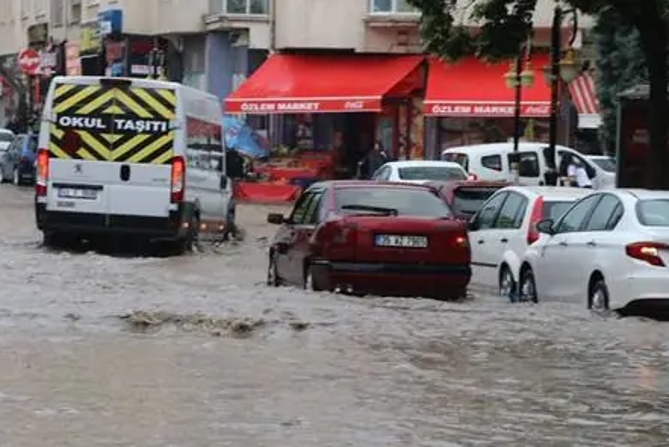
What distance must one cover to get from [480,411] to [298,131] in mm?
39782

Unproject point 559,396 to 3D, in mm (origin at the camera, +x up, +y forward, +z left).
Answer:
(-1218, 14090, -1586)

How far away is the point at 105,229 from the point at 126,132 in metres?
1.40

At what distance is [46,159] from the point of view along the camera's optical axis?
2758cm

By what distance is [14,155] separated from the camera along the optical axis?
53.4 m

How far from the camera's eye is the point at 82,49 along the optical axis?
64.3 meters

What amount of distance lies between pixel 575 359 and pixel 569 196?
23.0 ft

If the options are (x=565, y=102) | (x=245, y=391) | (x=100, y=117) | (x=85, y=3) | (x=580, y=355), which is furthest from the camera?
(x=85, y=3)

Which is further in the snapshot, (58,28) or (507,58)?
(58,28)

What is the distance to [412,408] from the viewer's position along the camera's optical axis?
13.2 meters

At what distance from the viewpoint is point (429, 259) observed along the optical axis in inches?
806

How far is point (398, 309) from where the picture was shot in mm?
19416

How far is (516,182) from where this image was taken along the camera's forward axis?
1384 inches

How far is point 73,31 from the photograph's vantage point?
221 ft

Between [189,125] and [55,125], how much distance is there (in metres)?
2.35

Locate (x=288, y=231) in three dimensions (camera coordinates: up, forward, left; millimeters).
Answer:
(-85, 22356, 519)

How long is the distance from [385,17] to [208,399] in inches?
1432

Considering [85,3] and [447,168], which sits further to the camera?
[85,3]

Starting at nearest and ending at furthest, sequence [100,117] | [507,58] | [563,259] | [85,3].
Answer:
[563,259]
[100,117]
[507,58]
[85,3]

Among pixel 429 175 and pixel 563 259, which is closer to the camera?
pixel 563 259

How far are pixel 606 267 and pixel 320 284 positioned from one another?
3151mm

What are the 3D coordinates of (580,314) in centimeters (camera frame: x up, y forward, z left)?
(-88, 1924, -237)

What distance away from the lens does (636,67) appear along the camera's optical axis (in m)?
45.6
